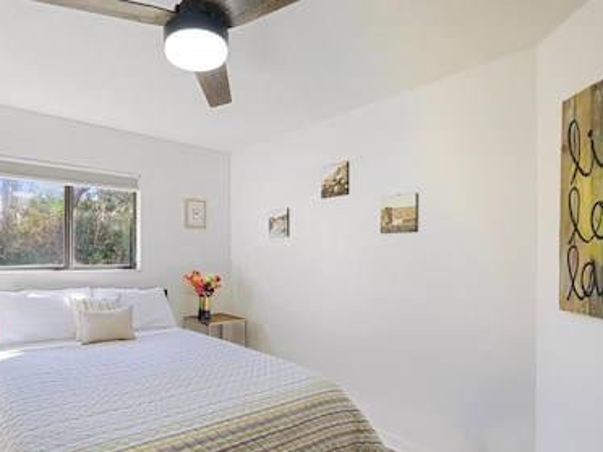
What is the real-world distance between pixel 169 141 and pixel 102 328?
1991 millimetres

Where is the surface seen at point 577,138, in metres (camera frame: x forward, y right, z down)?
(1.93, 1.20, -0.38)

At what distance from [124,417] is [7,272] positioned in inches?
81.3

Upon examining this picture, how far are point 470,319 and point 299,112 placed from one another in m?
1.92

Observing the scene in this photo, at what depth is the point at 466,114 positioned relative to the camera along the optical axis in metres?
2.55

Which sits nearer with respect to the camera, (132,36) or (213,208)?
(132,36)

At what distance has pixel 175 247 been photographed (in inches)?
147

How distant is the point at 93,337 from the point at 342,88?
8.01 feet

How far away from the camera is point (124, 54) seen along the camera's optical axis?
2.04m

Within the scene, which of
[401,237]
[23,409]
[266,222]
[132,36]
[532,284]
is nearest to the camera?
[23,409]

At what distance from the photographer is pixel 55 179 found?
2.97 m

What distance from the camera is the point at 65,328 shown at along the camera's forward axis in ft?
8.31

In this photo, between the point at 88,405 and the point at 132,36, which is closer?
the point at 88,405

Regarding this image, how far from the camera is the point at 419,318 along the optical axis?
2.70m

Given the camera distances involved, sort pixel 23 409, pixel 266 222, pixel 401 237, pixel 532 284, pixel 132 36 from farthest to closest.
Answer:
pixel 266 222
pixel 401 237
pixel 532 284
pixel 132 36
pixel 23 409

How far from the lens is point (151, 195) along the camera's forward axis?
11.7 ft

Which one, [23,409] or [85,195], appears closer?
[23,409]

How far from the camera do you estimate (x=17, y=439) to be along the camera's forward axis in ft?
3.88

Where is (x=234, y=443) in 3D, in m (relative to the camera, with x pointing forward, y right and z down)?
(1.45, -0.27, 0.86)

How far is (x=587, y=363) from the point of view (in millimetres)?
1847

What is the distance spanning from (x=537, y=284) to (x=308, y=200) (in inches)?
69.8

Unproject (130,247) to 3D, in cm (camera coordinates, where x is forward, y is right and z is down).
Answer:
(349, -167, 21)

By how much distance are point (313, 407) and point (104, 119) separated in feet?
8.98
